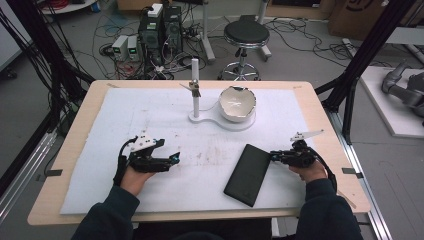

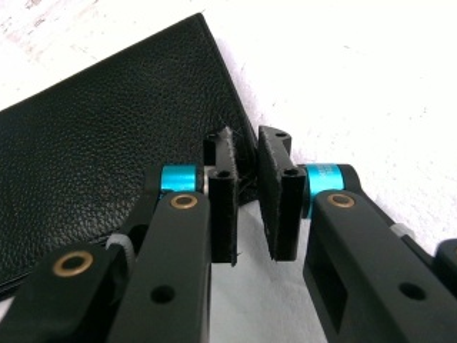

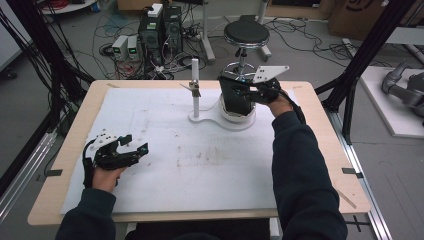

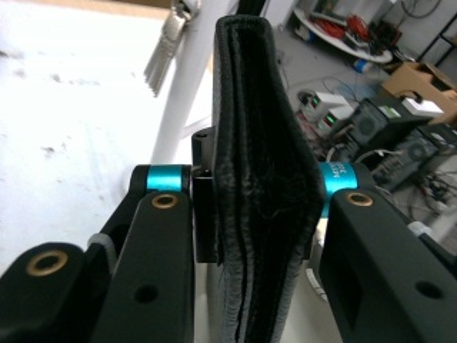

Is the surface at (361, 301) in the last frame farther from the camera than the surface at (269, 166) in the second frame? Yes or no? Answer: No
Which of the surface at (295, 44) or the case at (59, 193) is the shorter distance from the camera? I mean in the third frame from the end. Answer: case at (59, 193)
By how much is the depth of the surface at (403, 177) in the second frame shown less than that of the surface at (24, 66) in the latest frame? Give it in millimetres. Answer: 253
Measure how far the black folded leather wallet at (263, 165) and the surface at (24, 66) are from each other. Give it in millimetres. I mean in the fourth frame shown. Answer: 402
